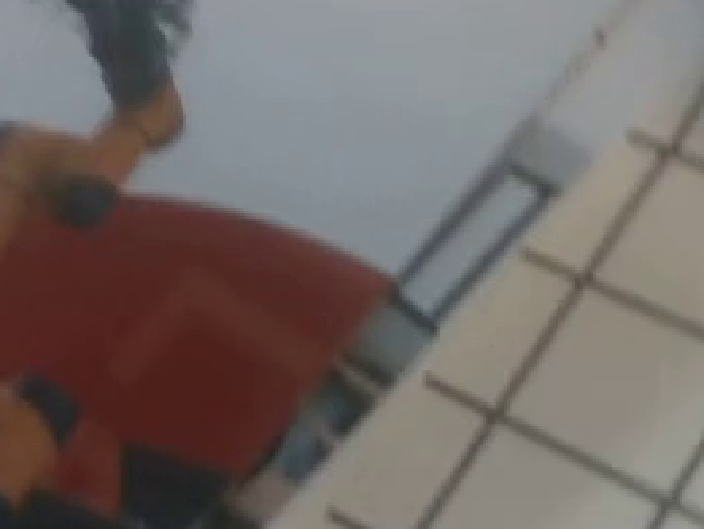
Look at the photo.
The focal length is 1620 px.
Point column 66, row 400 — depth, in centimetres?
38.1 cm
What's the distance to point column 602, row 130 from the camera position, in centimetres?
36.1 cm
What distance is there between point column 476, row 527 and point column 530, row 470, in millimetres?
18 mm
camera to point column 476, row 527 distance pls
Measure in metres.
0.371 m
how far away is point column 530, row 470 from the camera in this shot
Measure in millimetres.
372 mm
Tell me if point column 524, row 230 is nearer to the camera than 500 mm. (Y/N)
Y
